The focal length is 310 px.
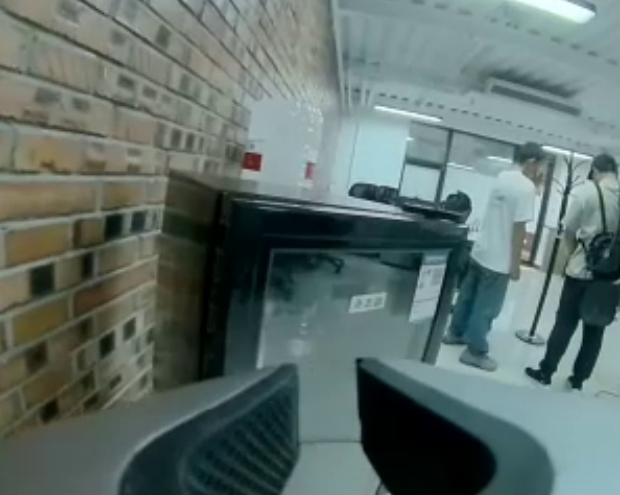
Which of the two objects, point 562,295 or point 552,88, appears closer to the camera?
point 562,295

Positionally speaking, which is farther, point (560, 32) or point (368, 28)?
point (368, 28)

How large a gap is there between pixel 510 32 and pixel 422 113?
1.67 metres

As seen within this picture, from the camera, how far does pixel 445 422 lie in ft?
0.24

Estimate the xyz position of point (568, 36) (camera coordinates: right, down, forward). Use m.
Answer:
(2.564, -1.976, 2.099)

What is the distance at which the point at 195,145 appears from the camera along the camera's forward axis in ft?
2.46

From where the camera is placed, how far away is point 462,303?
2.30m

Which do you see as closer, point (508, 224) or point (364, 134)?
point (508, 224)

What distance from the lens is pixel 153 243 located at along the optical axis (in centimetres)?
67.7

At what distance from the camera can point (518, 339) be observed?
2.57m

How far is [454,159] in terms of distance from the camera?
162.38 inches

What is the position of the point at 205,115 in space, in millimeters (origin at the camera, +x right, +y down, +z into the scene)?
(-278, -339, 758)

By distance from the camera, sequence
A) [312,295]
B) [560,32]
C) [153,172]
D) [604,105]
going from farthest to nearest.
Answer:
[604,105] > [560,32] > [153,172] > [312,295]

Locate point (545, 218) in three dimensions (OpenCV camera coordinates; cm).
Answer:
(371.0, -35.0, 425.1)

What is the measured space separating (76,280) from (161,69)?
41.9 cm

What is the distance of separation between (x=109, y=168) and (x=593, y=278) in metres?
2.32

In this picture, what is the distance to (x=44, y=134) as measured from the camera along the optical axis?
332 mm

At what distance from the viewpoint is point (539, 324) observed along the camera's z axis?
2.93m

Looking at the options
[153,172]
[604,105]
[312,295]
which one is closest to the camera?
[312,295]

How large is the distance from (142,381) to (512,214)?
212.5 cm

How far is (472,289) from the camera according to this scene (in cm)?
222.5

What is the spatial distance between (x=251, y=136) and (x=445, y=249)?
75.4 cm

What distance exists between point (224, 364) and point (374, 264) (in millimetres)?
197
